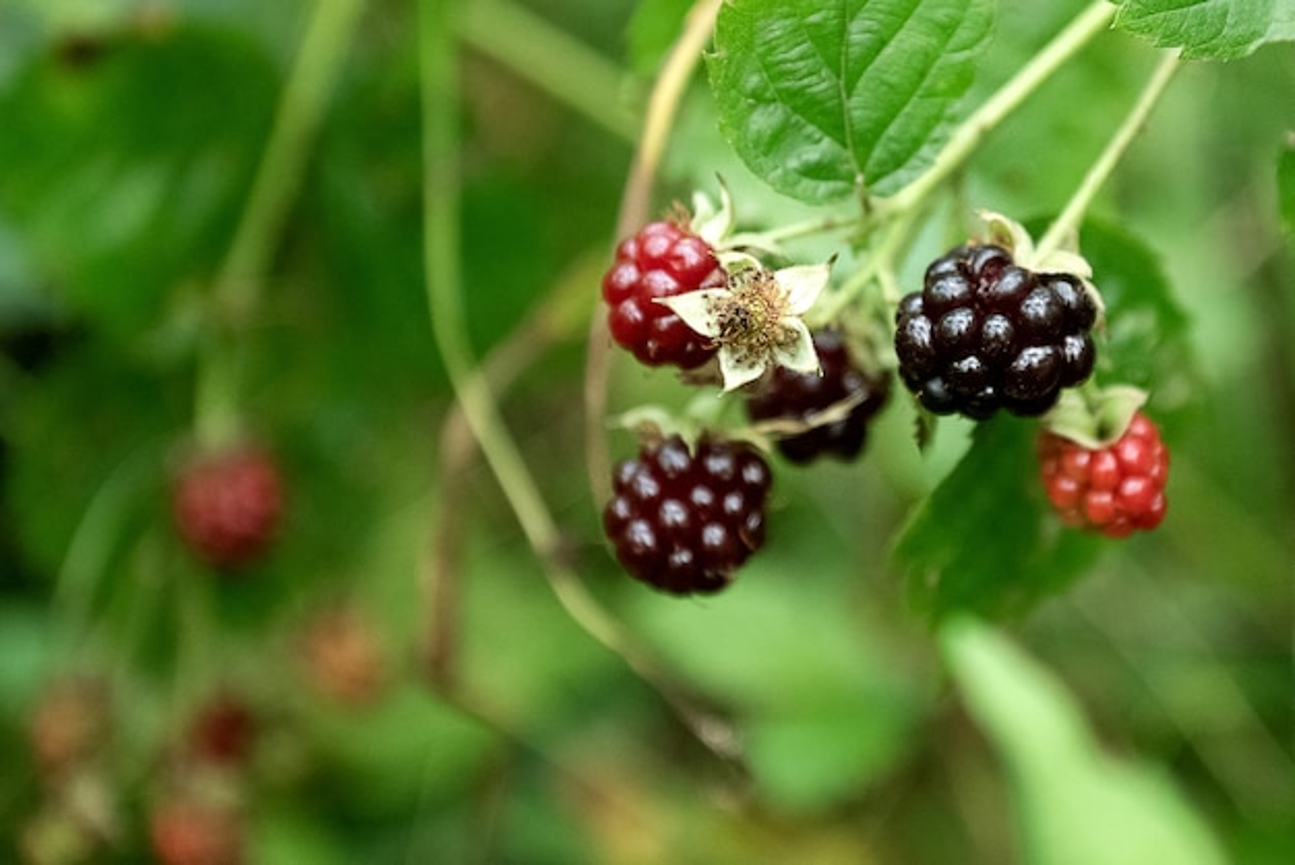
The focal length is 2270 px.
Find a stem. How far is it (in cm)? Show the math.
Position in the image: (1107, 160)
Opposite edges: (1041, 257), (1176, 54)
Apparent size = √((1176 - 1041)² + (257 - 54)²) = 244 px
Physical size ≈ 2.1 cm
Distance = focal length × physical size / apparent size = 2270 × 2.1 / 244 = 19.5 cm
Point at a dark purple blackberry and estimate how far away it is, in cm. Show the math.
Position in the image: (994, 336)
Opposite edges: (896, 338), (1091, 330)
Apparent size = √((1091 - 896)² + (338 - 330)²) = 195 px
Physical size ≈ 1.6 cm
Distance = focal length × physical size / apparent size = 2270 × 1.6 / 195 = 18.6 cm
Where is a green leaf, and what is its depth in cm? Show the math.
Position in the image: (989, 532)
Opposite edges: (944, 615), (1037, 425)
Apparent size = √((1037 - 944)² + (615 - 425)²) = 212 px
Physical size ≈ 2.1 cm
Distance = focal length × physical size / apparent size = 2270 × 2.1 / 212 = 22.5 cm
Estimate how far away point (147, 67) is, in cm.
30.6
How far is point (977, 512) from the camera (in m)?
0.219
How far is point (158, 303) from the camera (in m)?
0.318
